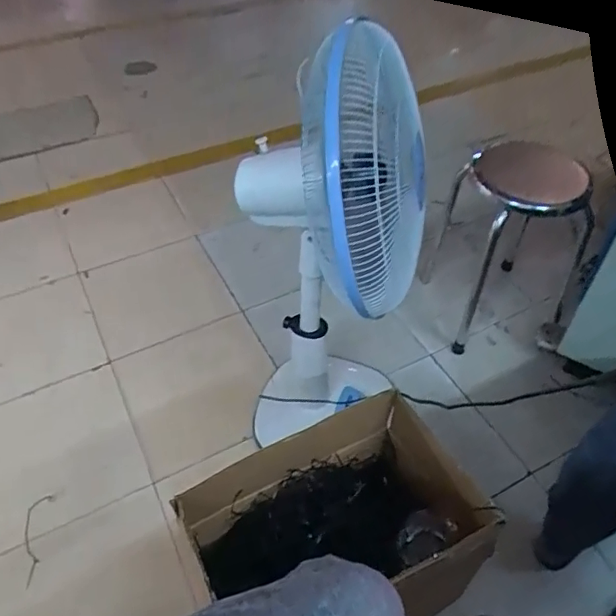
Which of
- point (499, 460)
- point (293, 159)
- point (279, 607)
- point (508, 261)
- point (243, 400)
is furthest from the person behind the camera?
point (508, 261)

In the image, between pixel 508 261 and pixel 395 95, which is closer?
pixel 395 95

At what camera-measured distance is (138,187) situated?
2153 mm

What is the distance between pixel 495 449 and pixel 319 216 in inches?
32.12

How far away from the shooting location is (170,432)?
136.7 centimetres

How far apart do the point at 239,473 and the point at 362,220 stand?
49.9cm

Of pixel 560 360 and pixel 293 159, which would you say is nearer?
pixel 293 159

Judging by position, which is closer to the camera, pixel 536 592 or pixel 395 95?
pixel 395 95

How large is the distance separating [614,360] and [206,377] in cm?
103.9

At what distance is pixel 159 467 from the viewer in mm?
1291

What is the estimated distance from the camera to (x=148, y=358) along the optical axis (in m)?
1.537

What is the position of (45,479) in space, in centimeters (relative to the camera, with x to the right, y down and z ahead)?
(-62.8, 41.1, 128.2)

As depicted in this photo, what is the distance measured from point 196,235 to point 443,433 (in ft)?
3.380

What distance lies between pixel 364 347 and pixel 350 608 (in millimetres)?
1073

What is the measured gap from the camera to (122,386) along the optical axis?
1461 mm

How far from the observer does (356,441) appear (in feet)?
3.490

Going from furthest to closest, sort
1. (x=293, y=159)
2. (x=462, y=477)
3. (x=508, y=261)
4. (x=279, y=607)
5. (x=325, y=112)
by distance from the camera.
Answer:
(x=508, y=261), (x=462, y=477), (x=293, y=159), (x=325, y=112), (x=279, y=607)

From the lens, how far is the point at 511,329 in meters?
1.563

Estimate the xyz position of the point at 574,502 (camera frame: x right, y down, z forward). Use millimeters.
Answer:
(459, 335, 923)

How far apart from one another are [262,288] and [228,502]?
0.820 metres

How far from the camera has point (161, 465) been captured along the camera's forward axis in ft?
4.246

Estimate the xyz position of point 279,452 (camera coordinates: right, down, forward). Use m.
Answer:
(-0.050, 0.252, 0.935)

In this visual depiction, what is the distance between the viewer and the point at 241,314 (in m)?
1.636
